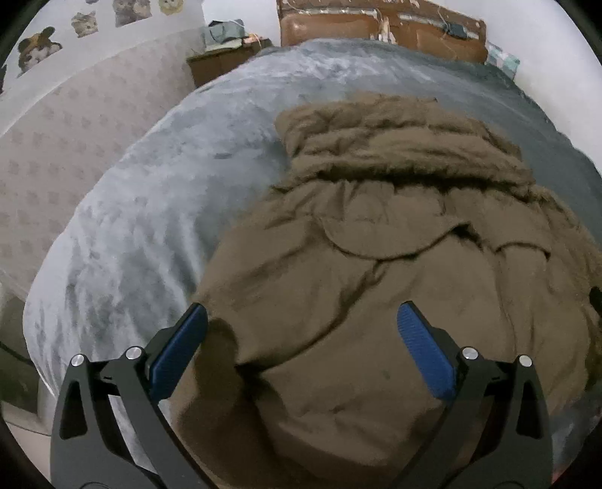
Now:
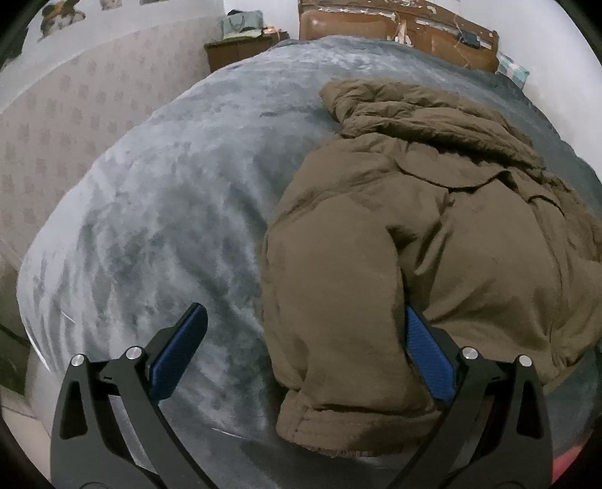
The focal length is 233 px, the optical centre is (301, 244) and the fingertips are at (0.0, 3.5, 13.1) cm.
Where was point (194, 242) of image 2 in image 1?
[147, 310]
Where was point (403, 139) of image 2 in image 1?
[350, 181]
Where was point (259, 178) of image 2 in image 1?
[197, 245]
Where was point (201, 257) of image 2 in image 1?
[153, 325]
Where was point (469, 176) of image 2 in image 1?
[419, 229]
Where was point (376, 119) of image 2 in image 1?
[317, 162]
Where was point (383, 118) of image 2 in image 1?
[329, 157]
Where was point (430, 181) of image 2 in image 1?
[355, 253]
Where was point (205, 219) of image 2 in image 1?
[155, 288]
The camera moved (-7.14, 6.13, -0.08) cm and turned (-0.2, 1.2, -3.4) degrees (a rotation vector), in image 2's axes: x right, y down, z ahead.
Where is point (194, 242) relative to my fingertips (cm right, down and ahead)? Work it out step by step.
Match in image 1: (147, 310)
Lens distortion: too large to triangulate
Depth ≈ 18.8 cm
Right of the camera ≈ -9.3 cm
Down from the camera ≈ -0.2 cm
From the fingertips = (right, down, depth) − fingertips = (-9.3, -0.2, 18.8) − (0.0, 3.5, 13.1) = (-9.3, -3.7, 5.7) cm
Between the fingers? no
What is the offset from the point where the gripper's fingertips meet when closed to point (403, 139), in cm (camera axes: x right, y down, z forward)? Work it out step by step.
Match in image 1: (350, 181)
Lens distortion: too large to triangulate
Depth ≈ 24.3 cm
Right of the camera ≈ 12.3 cm
Down from the camera ≈ -12.7 cm
From the fingertips = (right, down, depth) − fingertips = (12.3, -12.7, 24.3) − (0.0, 3.5, 13.1) = (12.3, -16.2, 11.2) cm
Between the fingers? no
